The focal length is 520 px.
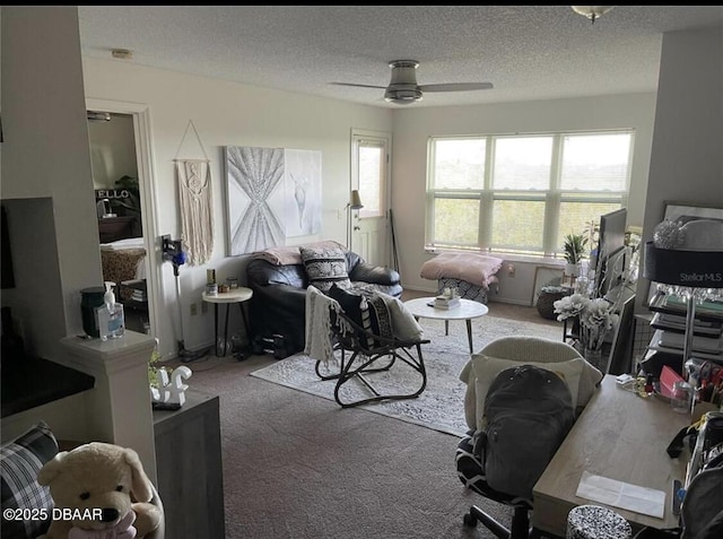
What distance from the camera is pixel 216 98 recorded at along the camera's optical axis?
458 centimetres

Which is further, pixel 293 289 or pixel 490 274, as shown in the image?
pixel 490 274

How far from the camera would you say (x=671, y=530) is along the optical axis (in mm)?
1347

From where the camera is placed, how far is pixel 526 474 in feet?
6.05

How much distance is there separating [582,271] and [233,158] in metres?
3.22

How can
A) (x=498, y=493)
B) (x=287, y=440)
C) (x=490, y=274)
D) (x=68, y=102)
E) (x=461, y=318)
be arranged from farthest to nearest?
1. (x=490, y=274)
2. (x=461, y=318)
3. (x=287, y=440)
4. (x=498, y=493)
5. (x=68, y=102)

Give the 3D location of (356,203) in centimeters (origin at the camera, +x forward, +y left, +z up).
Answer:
(612, 6, 77)

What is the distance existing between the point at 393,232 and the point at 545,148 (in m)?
2.23

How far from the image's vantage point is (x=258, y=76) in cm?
439

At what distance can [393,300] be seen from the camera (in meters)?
3.66

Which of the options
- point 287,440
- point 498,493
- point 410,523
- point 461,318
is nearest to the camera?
point 498,493

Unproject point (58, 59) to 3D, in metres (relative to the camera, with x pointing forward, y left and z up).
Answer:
(1.47, 0.86, 0.60)

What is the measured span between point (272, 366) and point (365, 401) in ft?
3.42

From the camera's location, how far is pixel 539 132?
6.00m

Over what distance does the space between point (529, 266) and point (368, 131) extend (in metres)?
2.57

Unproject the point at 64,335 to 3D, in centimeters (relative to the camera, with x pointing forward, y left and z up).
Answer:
(163, 93, -21)

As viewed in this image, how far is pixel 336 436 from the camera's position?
319cm

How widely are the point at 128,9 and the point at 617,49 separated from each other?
296 centimetres

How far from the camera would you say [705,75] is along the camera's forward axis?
117 inches

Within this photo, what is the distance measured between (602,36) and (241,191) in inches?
125

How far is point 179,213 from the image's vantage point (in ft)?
14.4

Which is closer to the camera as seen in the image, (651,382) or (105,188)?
(651,382)

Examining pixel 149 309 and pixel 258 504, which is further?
pixel 149 309
